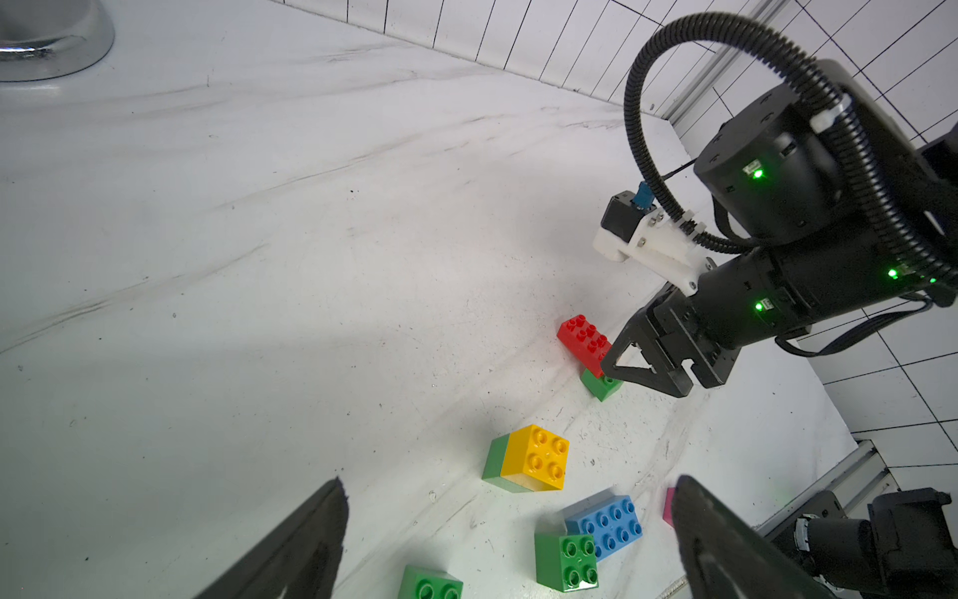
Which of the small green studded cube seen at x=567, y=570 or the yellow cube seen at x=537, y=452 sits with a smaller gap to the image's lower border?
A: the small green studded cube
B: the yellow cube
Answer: A
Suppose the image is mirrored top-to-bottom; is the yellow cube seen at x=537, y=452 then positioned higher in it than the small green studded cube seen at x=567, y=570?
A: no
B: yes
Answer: A
